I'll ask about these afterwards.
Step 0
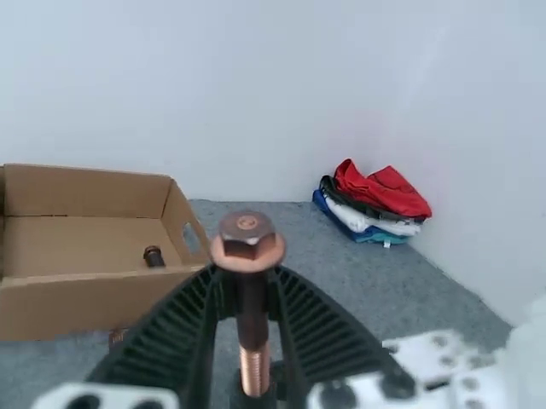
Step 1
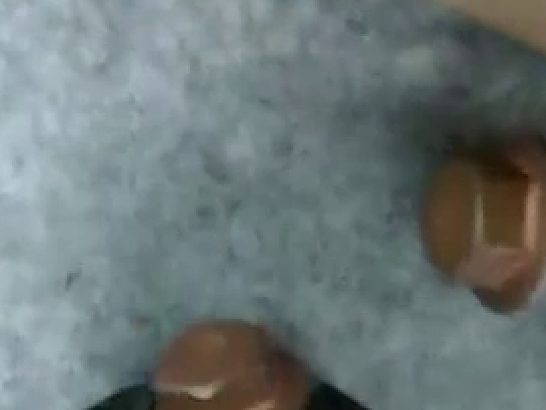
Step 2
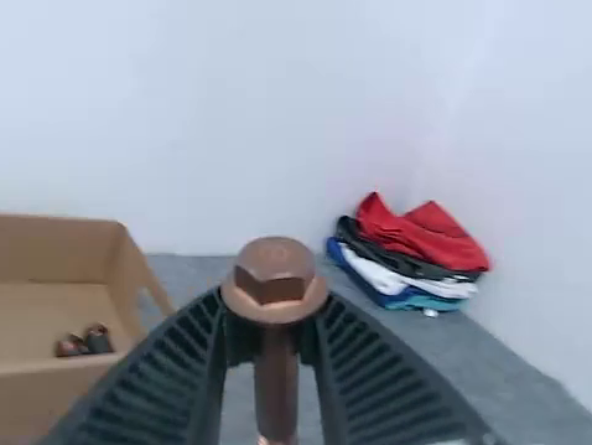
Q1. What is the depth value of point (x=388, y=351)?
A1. roughly 102 mm

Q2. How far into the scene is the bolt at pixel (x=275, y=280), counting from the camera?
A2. roughly 104 mm

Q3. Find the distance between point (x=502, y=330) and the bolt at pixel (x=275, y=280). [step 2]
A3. roughly 733 mm

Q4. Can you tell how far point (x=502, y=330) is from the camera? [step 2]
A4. roughly 766 mm

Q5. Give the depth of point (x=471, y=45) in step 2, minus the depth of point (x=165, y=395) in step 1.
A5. 681 mm

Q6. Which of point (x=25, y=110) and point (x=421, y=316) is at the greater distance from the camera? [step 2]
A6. point (x=421, y=316)

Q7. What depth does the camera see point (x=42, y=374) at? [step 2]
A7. roughly 329 mm

